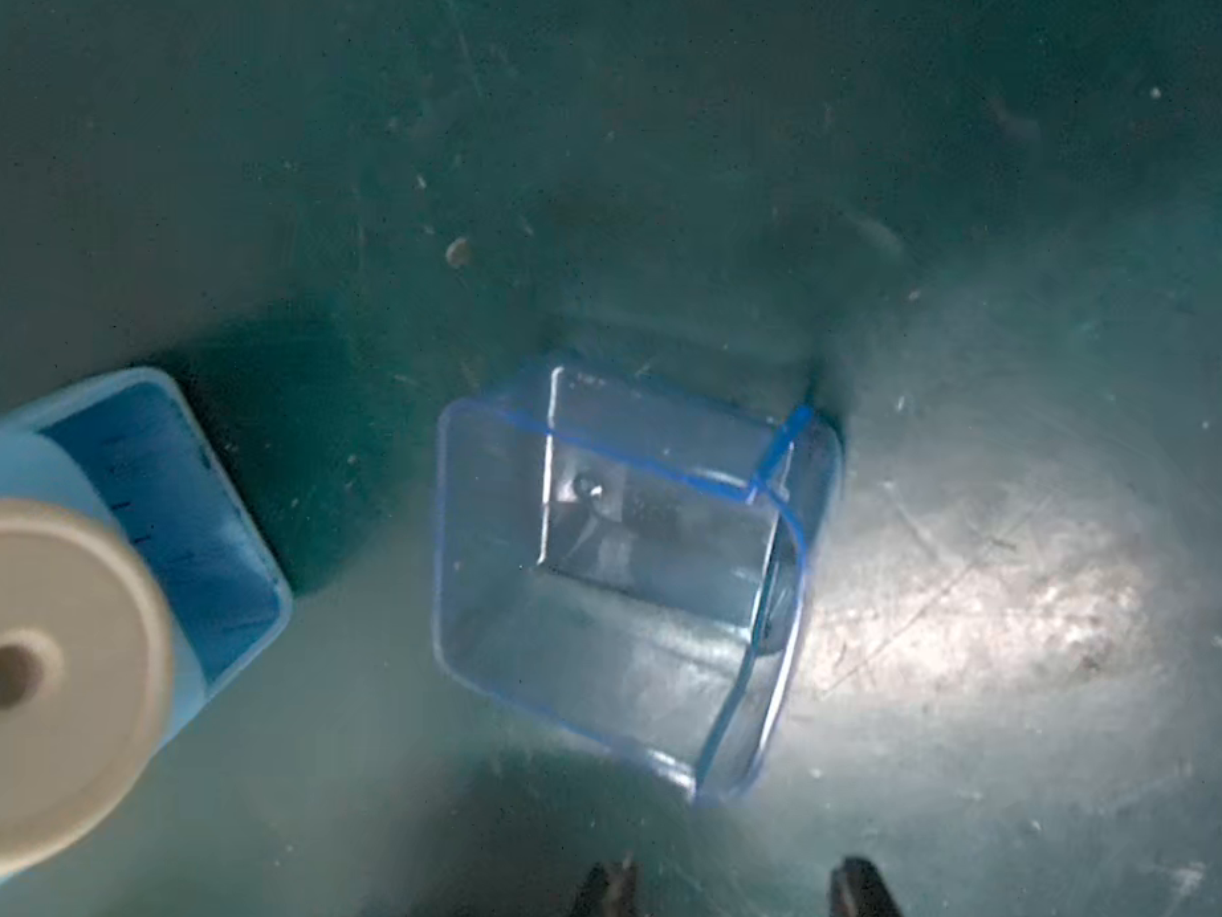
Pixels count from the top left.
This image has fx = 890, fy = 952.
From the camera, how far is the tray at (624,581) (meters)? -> 0.172 meters
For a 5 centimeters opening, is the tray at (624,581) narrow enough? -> no
